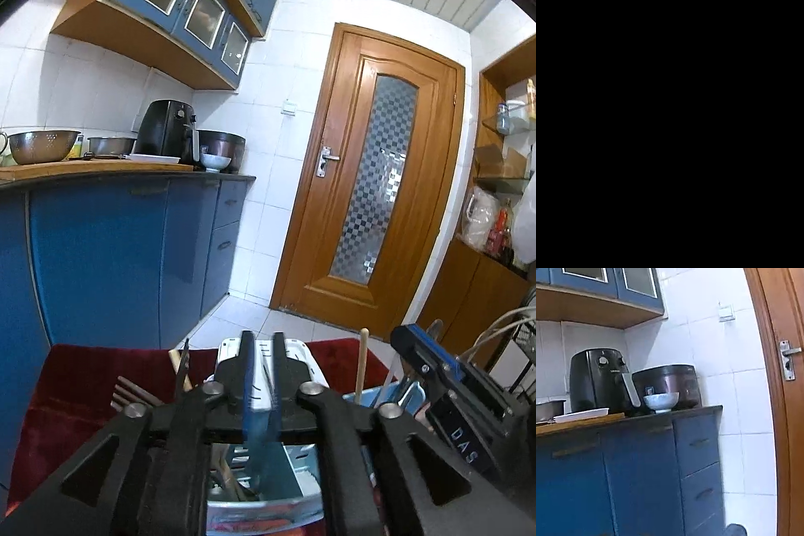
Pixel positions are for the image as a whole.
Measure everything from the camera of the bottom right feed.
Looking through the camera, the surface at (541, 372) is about one hundred twenty-seven centimetres away.
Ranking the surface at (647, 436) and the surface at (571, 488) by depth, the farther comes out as the surface at (647, 436).
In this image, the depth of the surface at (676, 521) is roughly one hundred eleven centimetres.
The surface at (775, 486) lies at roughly one hundred thirty-five centimetres from the camera.
